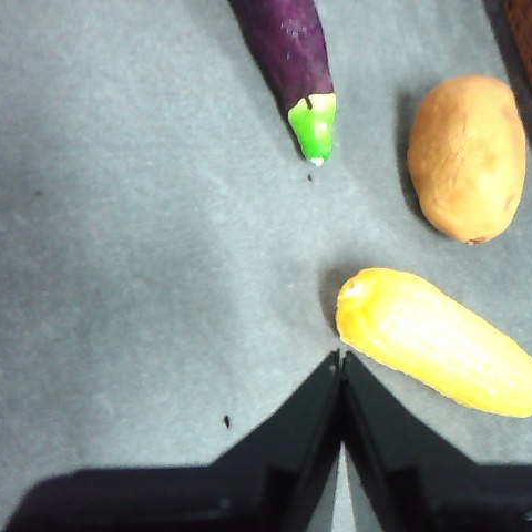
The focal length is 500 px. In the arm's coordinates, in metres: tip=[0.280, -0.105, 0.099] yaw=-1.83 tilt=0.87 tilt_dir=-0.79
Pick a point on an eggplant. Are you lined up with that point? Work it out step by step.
Eggplant: pixel (282, 30)
Spot straight below the gripper: (228, 400)
Gap right in the image ~ 0.001 m
Gap up in the image ~ 0.165 m
Image right, in the arm's axes = (cos(yaw), sin(yaw)) = (cos(-1.83), sin(-1.83)) = (-0.256, -0.967)
Image up, in the arm's axes = (-sin(yaw), cos(yaw)) = (0.967, -0.256)
Move = gap right * image right + gap up * image up = 0.001 * (-0.256, -0.967) + 0.165 * (0.967, -0.256) = (0.159, -0.043) m
Goal = tip + move = (0.280, -0.105) + (0.159, -0.043) = (0.439, -0.148) m
Length of the move = sqrt(0.159**2 + (-0.043)**2) = 0.165 m
Lined up (within 0.02 m)? 0.165 >= 0.02, so no
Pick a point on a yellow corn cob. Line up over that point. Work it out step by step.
Yellow corn cob: pixel (392, 316)
Spot straight below the gripper: (228, 400)
Gap right in the image ~ 0.057 m
Gap up in the image ~ 0.034 m
Image right, in the arm's axes = (cos(yaw), sin(yaw)) = (cos(-1.83), sin(-1.83)) = (-0.256, -0.967)
Image up, in the arm's axes = (-sin(yaw), cos(yaw)) = (0.967, -0.256)
Move = gap right * image right + gap up * image up = 0.057 * (-0.256, -0.967) + 0.034 * (0.967, -0.256) = (0.018, -0.064) m
Goal = tip + move = (0.280, -0.105) + (0.018, -0.064) = (0.298, -0.169) m
Length of the move = sqrt(0.018**2 + (-0.064)**2) = 0.066 m
Already lined up (within 0.02 m)? 0.066 >= 0.02, so no
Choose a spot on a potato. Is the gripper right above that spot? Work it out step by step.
Potato: pixel (467, 161)
Spot straight below the gripper: (228, 400)
Gap right in the image ~ 0.098 m
Gap up in the image ~ 0.117 m
Image right, in the arm's axes = (cos(yaw), sin(yaw)) = (cos(-1.83), sin(-1.83)) = (-0.256, -0.967)
Image up, in the arm's axes = (-sin(yaw), cos(yaw)) = (0.967, -0.256)
Move = gap right * image right + gap up * image up = 0.098 * (-0.256, -0.967) + 0.117 * (0.967, -0.256) = (0.088, -0.125) m
Goal = tip + move = (0.280, -0.105) + (0.088, -0.125) = (0.368, -0.230) m
Length of the move = sqrt(0.088**2 + (-0.125)**2) = 0.153 m
Lined up (within 0.02 m)? 0.153 >= 0.02, so no
